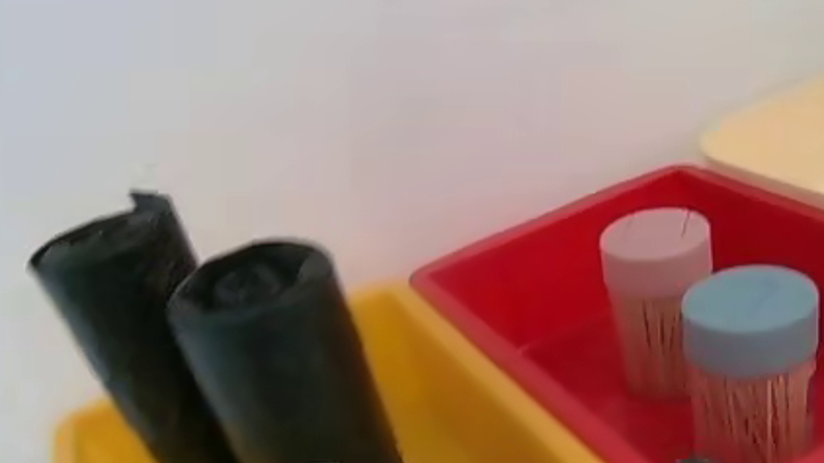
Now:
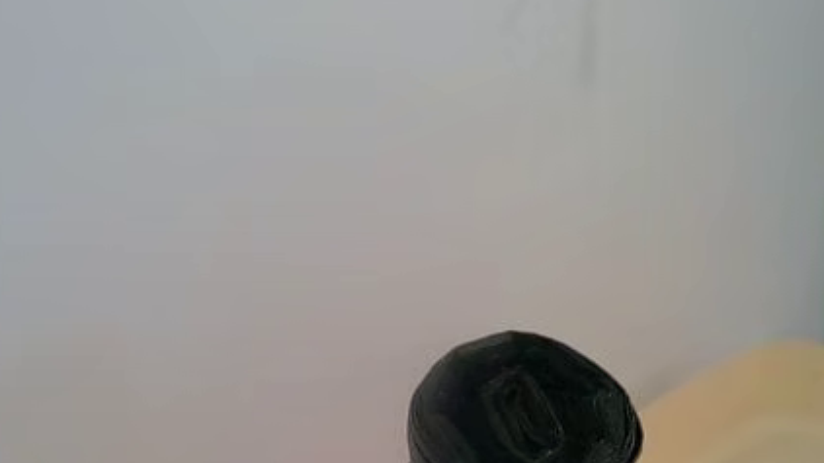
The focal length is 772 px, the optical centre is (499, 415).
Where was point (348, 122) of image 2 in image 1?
out of view
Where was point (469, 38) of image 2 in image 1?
out of view
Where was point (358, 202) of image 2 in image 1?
out of view
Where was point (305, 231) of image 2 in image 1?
out of view
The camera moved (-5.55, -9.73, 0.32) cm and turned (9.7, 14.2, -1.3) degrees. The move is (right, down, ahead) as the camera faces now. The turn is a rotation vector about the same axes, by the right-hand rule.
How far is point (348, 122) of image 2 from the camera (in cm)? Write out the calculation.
Same point in image 1: out of view, so can't triangulate
Estimated depth ≈ 37.0 cm
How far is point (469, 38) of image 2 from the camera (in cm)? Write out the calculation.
Same point in image 1: out of view, so can't triangulate
Estimated depth ≈ 39.6 cm
